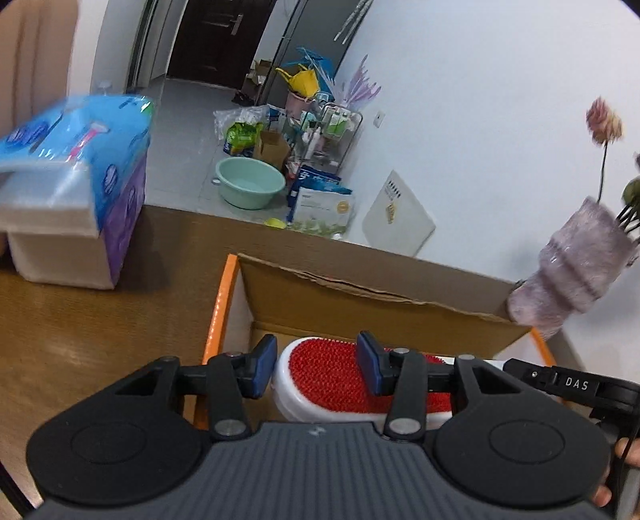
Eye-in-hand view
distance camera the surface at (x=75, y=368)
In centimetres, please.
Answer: 14.4 cm
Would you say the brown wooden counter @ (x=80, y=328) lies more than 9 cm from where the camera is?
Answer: Yes
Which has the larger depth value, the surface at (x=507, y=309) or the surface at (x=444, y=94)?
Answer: The surface at (x=444, y=94)
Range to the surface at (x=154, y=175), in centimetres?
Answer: 161.1 cm
